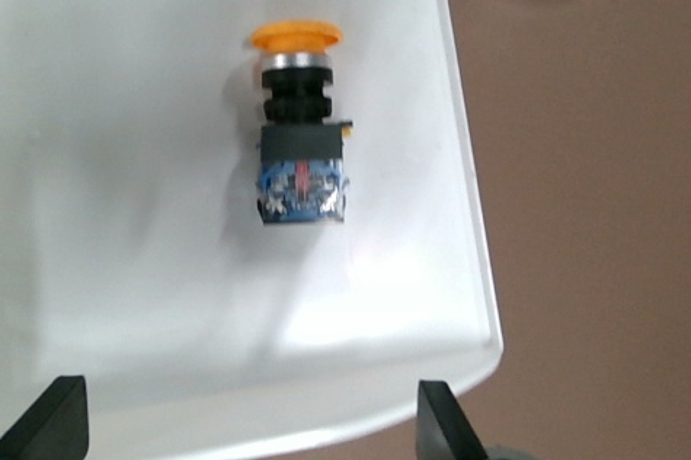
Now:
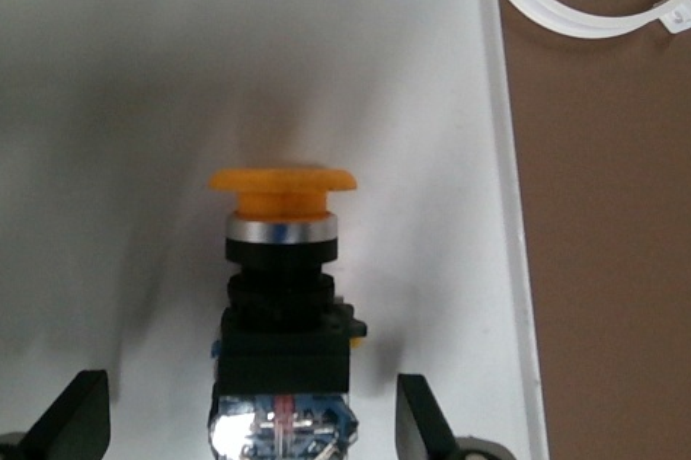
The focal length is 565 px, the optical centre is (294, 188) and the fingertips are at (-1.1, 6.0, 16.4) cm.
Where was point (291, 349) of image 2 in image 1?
[305, 129]
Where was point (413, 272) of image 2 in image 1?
[388, 106]
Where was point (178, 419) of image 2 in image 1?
[233, 208]
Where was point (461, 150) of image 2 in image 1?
[416, 27]
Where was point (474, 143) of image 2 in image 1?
[425, 20]
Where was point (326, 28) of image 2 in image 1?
out of view
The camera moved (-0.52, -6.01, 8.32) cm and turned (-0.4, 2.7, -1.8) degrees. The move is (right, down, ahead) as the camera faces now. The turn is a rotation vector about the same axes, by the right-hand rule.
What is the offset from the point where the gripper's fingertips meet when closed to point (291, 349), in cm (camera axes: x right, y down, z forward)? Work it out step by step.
In image 1: (305, 129)
Lens distortion: small
With the camera's turn undone = (305, 129) rotated by (0.4, -2.7, 1.8) degrees = (280, 125)
Disparity in y = 125 - 349 = -224 px
Pixels from centre = 125 - 188 = -63 px
Depth = (focal length * move down - pixels from centre * move ahead) / disparity = (565 * (-6.01) - (-63) * 8.32) / (-224) = (-3395.65 - (-524.16)) / (-224) = -2871.49 / (-224) = 12.8 cm
Right of the camera = (x - centre x) * depth / focal length = (291 - 294) * 12.8 / 565 = -0.1 cm
Down from the camera = (y - centre y) * depth / focal length = (349 - 188) * 12.8 / 565 = 3.6 cm
From the fingertips = (right, down, depth) - fingertips = (-0.1, 3.6, 12.8) - (-1.1, 6.0, 16.4) = (1.0, -2.4, -3.6) cm
Between the fingers? no
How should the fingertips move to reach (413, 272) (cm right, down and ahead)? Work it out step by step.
In image 1: (388, 106)
Lens distortion: small
With the camera's turn undone = (388, 106) rotated by (0.4, -2.7, 1.8) degrees = (363, 105)
Disparity in y = 105 - 272 = -167 px
Pixels from centre = 105 - 188 = -83 px
Depth = (focal length * move down - pixels from centre * move ahead) / disparity = (565 * (-6.01) - (-83) * 8.32) / (-167) = (-3395.65 - (-690.56)) / (-167) = -2705.09 / (-167) = 16.2 cm
Right of the camera = (x - centre x) * depth / focal length = (413 - 294) * 16.2 / 565 = 3.4 cm
Down from the camera = (y - centre y) * depth / focal length = (272 - 188) * 16.2 / 565 = 2.4 cm
From the fingertips = (right, down, depth) - fingertips = (3.4, 2.4, 16.2) - (-1.1, 6.0, 16.4) = (4.5, -3.6, -0.2) cm
Between the fingers? no
